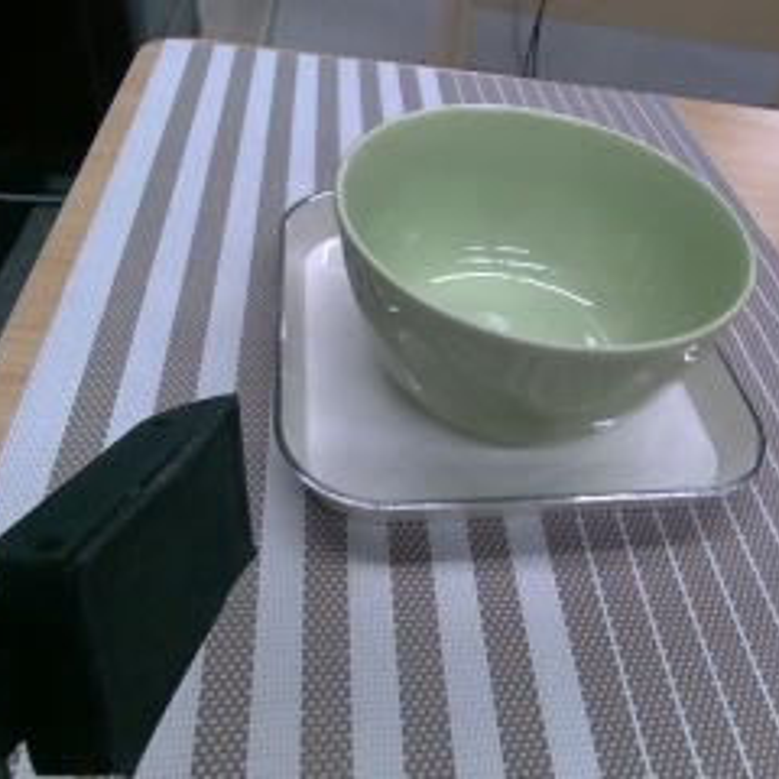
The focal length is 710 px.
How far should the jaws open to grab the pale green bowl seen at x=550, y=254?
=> About 11.0 cm, judging by the image.
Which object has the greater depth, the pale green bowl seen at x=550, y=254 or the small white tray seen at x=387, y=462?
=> The pale green bowl lies farther out.
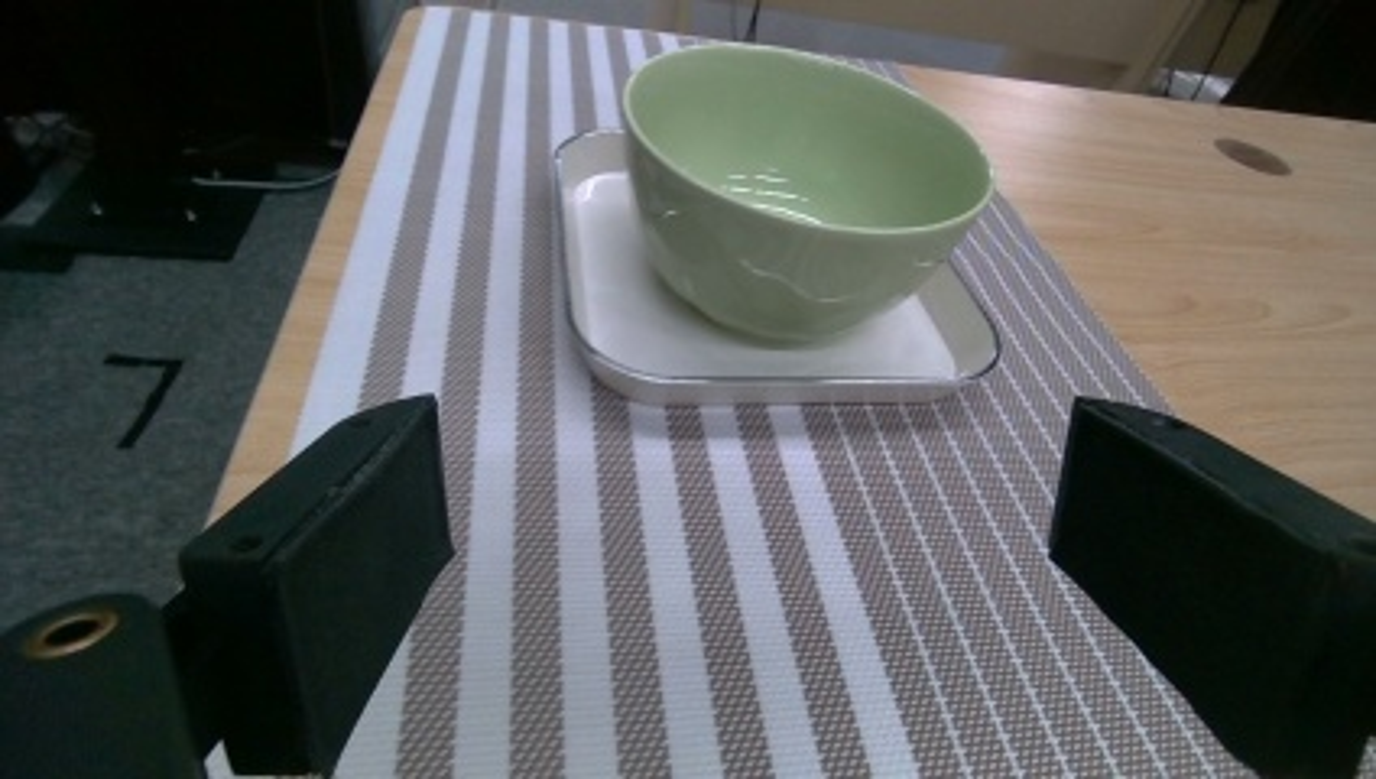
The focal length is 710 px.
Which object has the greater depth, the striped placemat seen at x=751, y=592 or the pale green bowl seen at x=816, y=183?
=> The pale green bowl lies farther out.
